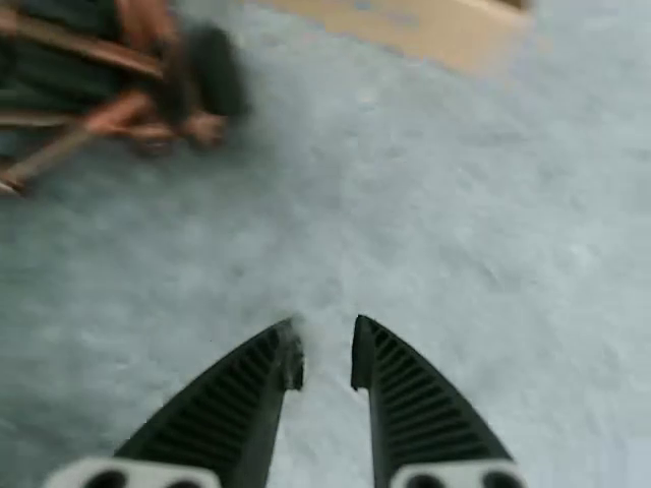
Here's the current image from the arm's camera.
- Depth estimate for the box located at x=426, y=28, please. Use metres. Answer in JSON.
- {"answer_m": 0.201}
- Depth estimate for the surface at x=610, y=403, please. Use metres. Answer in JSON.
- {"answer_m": 0.238}
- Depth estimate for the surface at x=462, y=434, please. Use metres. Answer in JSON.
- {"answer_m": 0.086}
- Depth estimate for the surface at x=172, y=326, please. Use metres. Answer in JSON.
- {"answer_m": 0.201}
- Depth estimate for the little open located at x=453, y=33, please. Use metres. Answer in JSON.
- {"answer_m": 0.199}
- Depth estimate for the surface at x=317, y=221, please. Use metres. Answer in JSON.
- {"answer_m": 0.214}
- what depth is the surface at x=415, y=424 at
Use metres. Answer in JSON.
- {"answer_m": 0.090}
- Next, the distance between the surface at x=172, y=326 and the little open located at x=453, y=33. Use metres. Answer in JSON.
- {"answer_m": 0.176}
